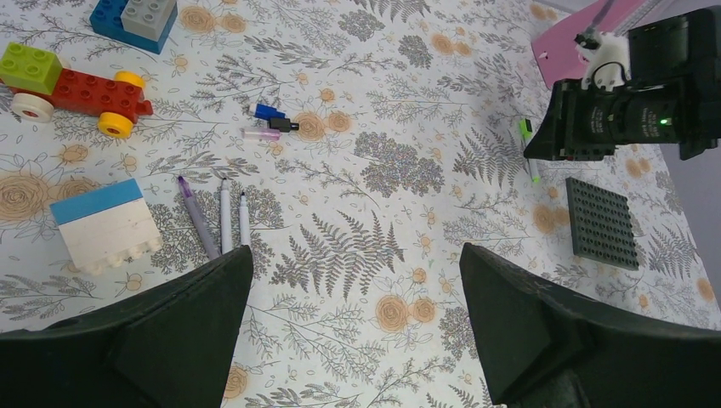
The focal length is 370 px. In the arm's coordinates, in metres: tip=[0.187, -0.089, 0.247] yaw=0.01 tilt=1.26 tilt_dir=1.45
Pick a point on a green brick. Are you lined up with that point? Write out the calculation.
Green brick: at (31, 67)
Going straight down, the gripper lands at: (269, 307)
Error right in the image ≈ -0.219 m
Error up in the image ≈ 0.181 m
Image right, in the arm's axes = (cos(yaw), sin(yaw)) = (cos(0.01), sin(0.01)) = (1.000, 0.010)
Image up, in the arm's axes = (-sin(yaw), cos(yaw)) = (-0.010, 1.000)
Move = error right · image right + error up · image up = -0.219 · (1.000, 0.010) + 0.181 · (-0.010, 1.000) = (-0.221, 0.179) m
Goal = tip + move = (0.187, -0.089) + (-0.221, 0.179) = (-0.034, 0.090) m
Distance to move = √((-0.221)² + 0.179²) = 0.284 m
Lined up (within 0.02 m)? 0.284 ≥ 0.02, so no
